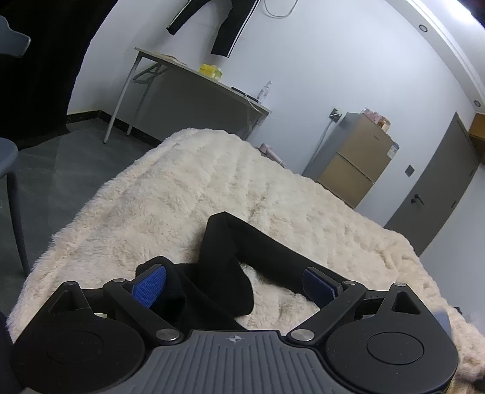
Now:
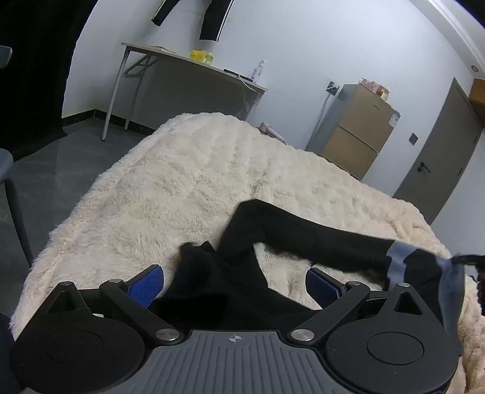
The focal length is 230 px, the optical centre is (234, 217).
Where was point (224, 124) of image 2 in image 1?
[226, 143]
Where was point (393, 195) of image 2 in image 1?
[384, 226]
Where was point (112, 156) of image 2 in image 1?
[112, 160]
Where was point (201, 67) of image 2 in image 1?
[209, 82]
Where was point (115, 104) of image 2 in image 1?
[121, 108]
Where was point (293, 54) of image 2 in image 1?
[300, 78]
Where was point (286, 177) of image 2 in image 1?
[283, 202]
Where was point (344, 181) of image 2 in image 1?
[339, 209]
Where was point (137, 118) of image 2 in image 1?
[140, 125]
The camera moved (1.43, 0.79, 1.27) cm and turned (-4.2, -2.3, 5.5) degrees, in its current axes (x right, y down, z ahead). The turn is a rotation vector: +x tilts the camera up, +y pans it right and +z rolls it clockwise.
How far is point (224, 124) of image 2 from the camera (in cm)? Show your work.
Match in image 1: (226, 143)
Lens distortion: too large to triangulate
Estimated depth ≈ 76.1 cm
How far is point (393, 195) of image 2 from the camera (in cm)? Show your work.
Match in image 1: (384, 226)
Lens distortion: too large to triangulate
Estimated depth ≈ 175.7 cm
